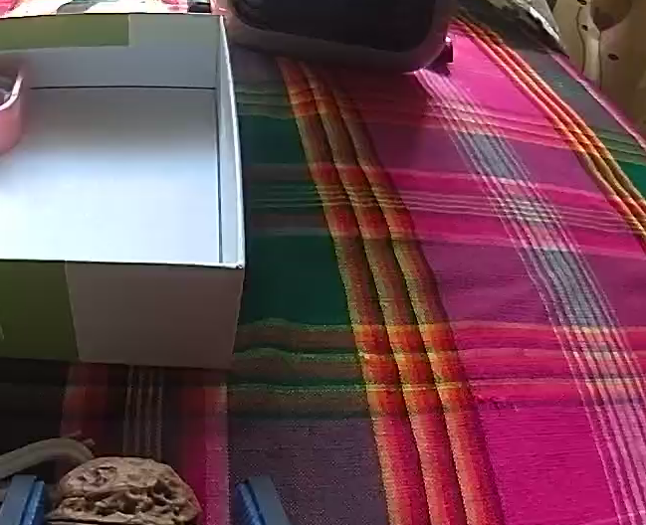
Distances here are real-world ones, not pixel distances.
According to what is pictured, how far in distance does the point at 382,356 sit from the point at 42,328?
0.09m

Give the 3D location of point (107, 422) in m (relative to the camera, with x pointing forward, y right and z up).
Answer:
(0.133, -0.049, -0.037)

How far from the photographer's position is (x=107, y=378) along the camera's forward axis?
141 millimetres

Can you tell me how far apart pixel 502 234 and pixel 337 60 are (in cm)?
12.2

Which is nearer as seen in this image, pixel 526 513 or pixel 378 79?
pixel 526 513

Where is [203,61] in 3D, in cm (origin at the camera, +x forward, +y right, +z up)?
(23.9, -4.5, 8.3)

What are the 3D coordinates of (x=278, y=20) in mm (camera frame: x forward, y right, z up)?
(270, -15, 112)

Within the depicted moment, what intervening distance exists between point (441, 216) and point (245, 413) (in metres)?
0.11

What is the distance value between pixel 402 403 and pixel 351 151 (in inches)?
4.46

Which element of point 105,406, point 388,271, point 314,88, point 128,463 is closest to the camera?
point 128,463

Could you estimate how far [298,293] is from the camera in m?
0.17

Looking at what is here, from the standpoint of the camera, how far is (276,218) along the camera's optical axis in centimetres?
19.8

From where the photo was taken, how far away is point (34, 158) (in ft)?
0.65

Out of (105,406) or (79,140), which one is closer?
(105,406)

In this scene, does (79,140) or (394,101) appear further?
(394,101)

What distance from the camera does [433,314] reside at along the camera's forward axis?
0.18m

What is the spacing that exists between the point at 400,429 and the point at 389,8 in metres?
0.19

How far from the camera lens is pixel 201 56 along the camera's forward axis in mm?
237

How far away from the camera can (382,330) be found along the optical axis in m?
0.17

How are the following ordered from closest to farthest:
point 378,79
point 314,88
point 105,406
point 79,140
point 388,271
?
point 105,406
point 388,271
point 79,140
point 314,88
point 378,79

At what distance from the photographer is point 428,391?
0.523ft

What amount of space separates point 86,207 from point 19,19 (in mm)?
97

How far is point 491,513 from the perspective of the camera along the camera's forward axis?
137 millimetres
